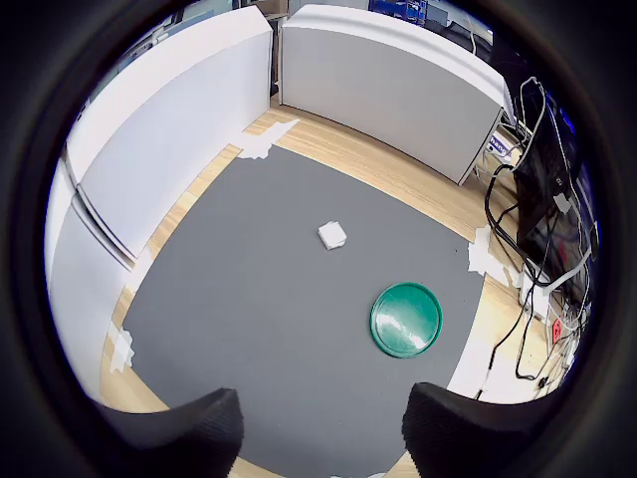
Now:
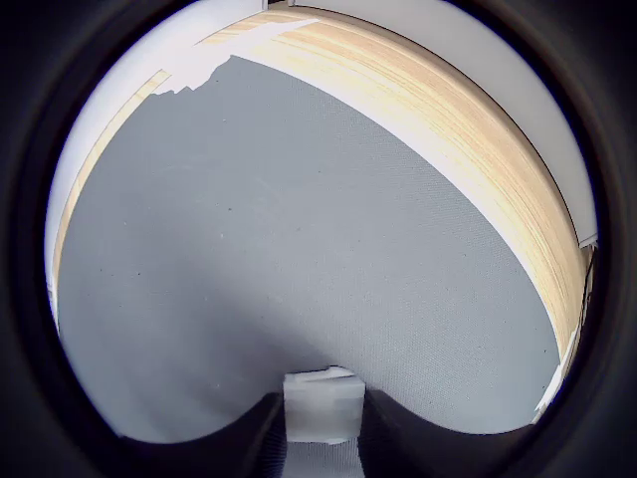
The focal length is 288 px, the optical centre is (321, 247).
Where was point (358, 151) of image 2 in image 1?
[326, 175]
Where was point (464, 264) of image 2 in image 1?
[362, 197]
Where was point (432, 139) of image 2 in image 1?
[347, 167]
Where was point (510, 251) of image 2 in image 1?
[382, 192]
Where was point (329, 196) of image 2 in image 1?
[320, 187]
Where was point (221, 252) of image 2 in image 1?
[295, 203]
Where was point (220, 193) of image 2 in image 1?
[290, 190]
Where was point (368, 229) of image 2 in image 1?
[332, 193]
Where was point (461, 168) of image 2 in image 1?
[358, 173]
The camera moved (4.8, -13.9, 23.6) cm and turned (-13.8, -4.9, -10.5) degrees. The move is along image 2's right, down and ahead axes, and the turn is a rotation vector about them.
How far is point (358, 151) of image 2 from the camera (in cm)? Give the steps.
Match in image 1: (326, 175)
Lens distortion: small
Without the rotation = (326, 175) rotated by (13.8, 4.9, 10.5) degrees = (374, 99)
Disparity in y = 99 - 151 = -52 px
Pixels from centre = 99 - 247 = -148 px
Depth = (focal length · move down - pixels from centre · move ahead) / disparity = (288 · (-13.9) - (-148) · 23.6) / (-52) = (-4003.2 - (-3492.8)) / (-52) = -510.4 / (-52) = 9.8 cm
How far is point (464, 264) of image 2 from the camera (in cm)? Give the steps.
Match in image 1: (362, 197)
Lens distortion: too large to triangulate
Estimated depth ≈ 9.1 cm
